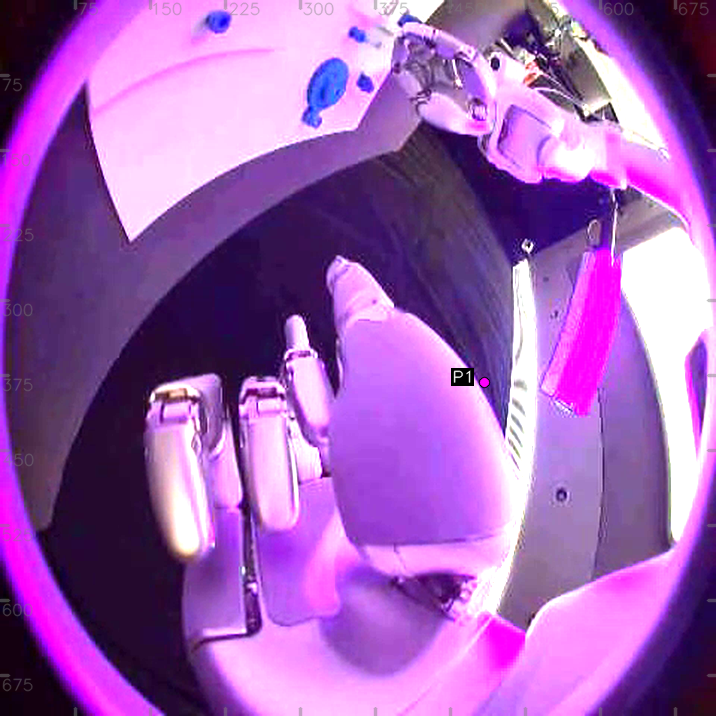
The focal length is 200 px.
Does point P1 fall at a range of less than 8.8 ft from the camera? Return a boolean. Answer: true
